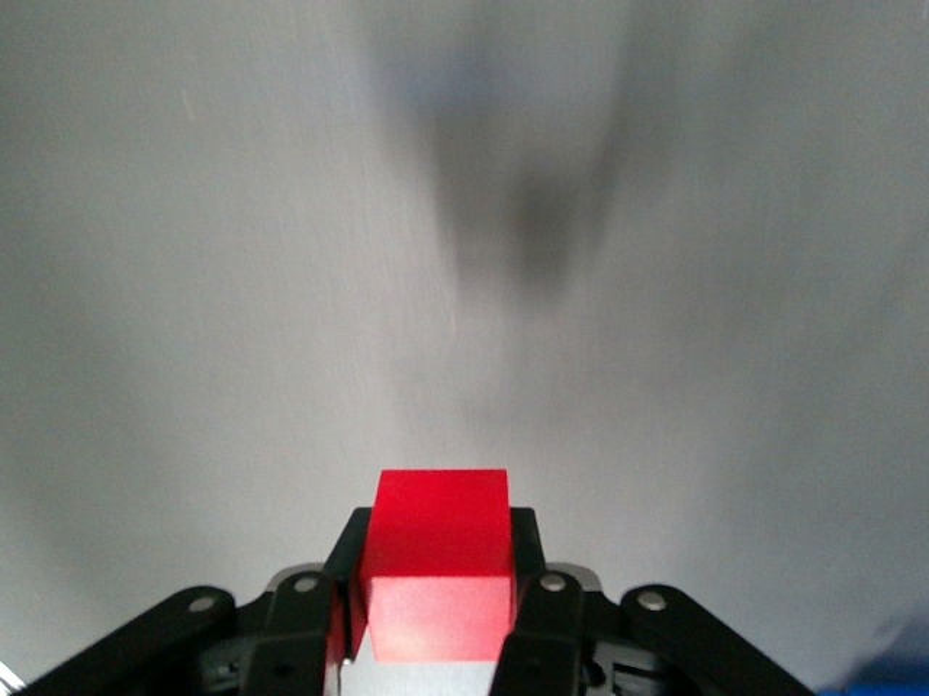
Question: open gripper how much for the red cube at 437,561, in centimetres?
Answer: 3.4 centimetres

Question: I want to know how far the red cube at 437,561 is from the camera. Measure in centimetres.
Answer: 12.6 centimetres

